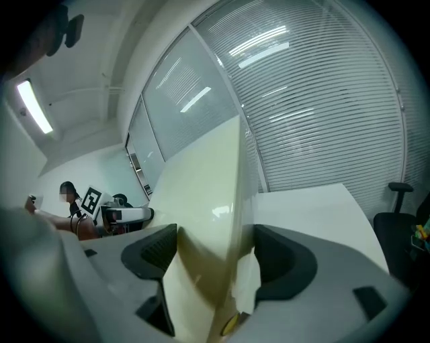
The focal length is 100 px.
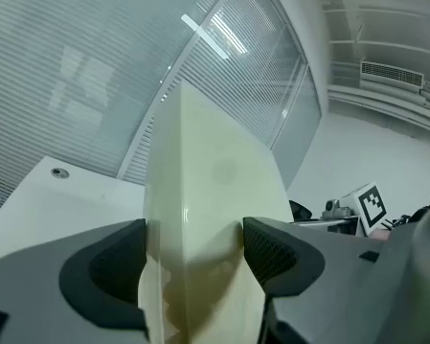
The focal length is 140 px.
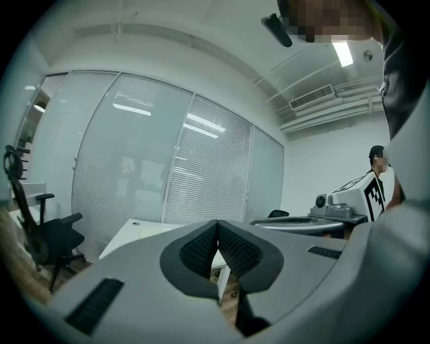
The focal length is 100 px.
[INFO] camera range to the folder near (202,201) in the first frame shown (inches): 3.7
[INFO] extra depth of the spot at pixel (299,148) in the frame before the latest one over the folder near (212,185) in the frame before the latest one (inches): 67.5
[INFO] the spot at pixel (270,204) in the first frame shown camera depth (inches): 19.2
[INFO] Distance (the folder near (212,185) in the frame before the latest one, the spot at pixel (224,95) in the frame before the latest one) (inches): 31.6
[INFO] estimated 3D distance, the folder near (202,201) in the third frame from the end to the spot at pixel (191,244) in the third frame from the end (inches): 1.6
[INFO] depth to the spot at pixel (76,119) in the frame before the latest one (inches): 15.1
